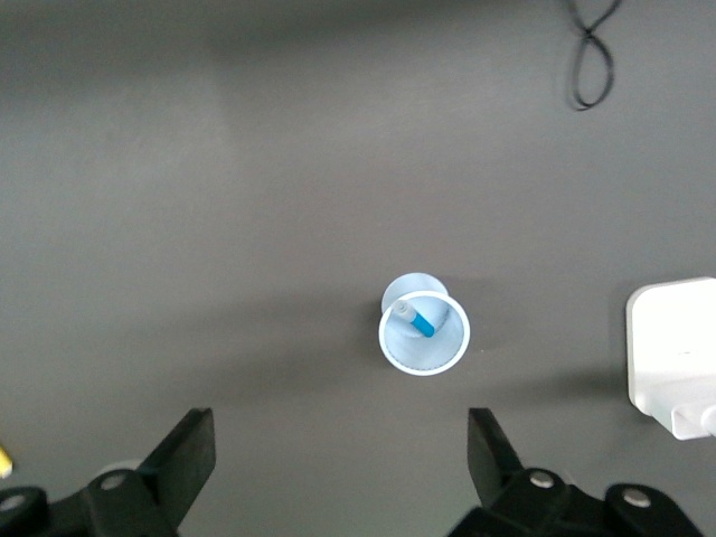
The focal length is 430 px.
Which one's nearer, the spot at <94, 21> or the spot at <508, 430>?
Answer: spot at <94, 21>
How far does the blue marker near <417, 321> lie from the point of view of this shot? [centimetres]
Answer: 51.2
Work out how far the spot at <156, 68> is from the blue marker near <417, 321>. [centimetres]
Answer: 41.0
Please estimate how far the spot at <483, 25> lies from the spot at <139, 118>. [centimetres]
Answer: 39.4
Would the spot at <509, 336> be more than 30 cm from the camera in this shot? Write 1 for yes and 0 for no.
Answer: 1
Need the farther of the spot at <139, 118> and the spot at <20, 505> from the camera.
Answer: spot at <139, 118>
